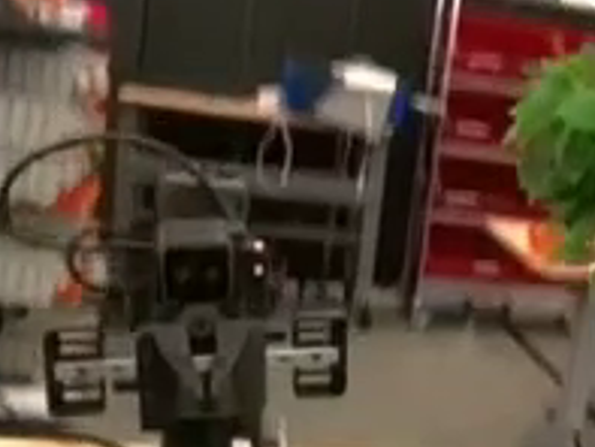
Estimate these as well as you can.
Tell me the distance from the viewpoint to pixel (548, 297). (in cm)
475.2cm.
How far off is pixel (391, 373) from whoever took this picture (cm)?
392.8cm.
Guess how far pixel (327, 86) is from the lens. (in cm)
418.5cm.
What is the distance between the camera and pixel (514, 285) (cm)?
471.6cm.
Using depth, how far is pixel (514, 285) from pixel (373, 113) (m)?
1.190m.
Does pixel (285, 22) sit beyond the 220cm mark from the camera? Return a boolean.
True
